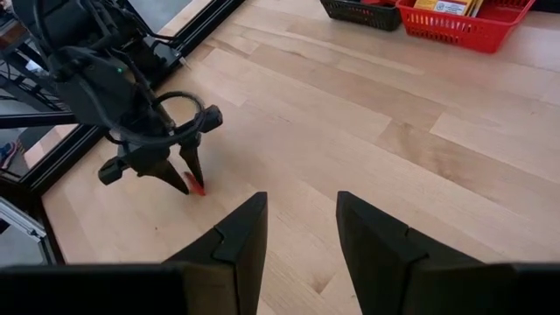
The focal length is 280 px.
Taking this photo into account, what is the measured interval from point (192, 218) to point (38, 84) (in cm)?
294.7

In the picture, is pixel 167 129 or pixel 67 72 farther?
pixel 167 129

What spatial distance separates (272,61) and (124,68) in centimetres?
29.3

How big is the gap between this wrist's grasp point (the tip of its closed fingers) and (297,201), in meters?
0.27

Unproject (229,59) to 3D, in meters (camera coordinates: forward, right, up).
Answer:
(0.589, -0.102, 0.200)

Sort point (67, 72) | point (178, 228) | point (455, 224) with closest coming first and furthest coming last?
point (67, 72) → point (455, 224) → point (178, 228)

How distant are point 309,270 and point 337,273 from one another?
3.2 centimetres

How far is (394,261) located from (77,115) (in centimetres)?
32.0

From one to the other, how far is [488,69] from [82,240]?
0.66 metres

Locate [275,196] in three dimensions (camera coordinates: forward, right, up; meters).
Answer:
(0.386, -0.005, -0.055)

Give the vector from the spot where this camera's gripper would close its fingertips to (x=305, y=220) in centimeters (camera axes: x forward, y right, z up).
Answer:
(24.4, 2.3, -6.3)

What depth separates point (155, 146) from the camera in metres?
0.33

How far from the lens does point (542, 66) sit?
0.35 metres

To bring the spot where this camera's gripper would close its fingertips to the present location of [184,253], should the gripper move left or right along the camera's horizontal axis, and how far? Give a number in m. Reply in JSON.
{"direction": "left", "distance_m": 0.031}

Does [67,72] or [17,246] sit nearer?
[67,72]

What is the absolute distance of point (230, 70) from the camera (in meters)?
0.57

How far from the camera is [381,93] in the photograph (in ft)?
1.35

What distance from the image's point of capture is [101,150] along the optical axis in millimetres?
580

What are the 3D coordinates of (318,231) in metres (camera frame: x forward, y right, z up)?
(0.341, 0.048, -0.091)

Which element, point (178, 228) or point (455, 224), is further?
point (178, 228)

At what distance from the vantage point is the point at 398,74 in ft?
1.38

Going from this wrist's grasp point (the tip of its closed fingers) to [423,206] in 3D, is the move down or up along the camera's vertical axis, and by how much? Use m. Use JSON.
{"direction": "down", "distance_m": 0.038}

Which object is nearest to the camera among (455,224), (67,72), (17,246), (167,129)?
(67,72)

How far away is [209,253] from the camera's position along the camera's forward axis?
61 millimetres

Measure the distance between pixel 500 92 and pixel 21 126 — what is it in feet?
2.45

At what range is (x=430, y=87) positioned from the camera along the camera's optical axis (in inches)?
15.31

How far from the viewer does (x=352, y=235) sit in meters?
0.09
